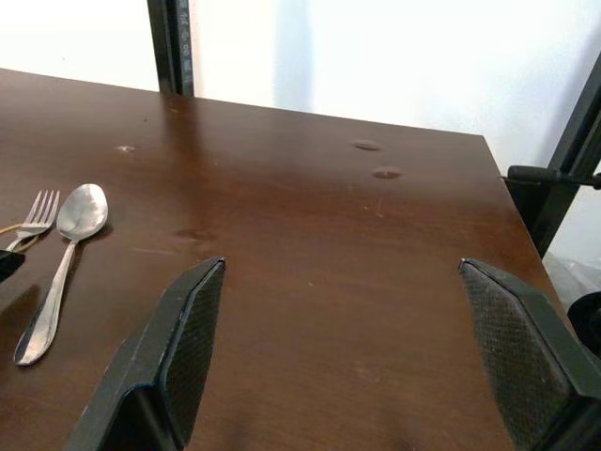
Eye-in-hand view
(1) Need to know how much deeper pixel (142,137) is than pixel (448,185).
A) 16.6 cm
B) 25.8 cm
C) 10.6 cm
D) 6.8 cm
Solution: D)
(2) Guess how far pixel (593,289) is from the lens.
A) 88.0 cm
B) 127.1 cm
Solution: A)
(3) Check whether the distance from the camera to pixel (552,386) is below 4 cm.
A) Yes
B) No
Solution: B)
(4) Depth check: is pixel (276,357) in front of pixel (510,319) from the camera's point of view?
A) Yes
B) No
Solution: B)
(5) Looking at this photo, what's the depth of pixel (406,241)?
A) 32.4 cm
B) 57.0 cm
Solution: A)
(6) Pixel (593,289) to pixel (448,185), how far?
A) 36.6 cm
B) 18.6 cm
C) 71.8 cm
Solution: C)
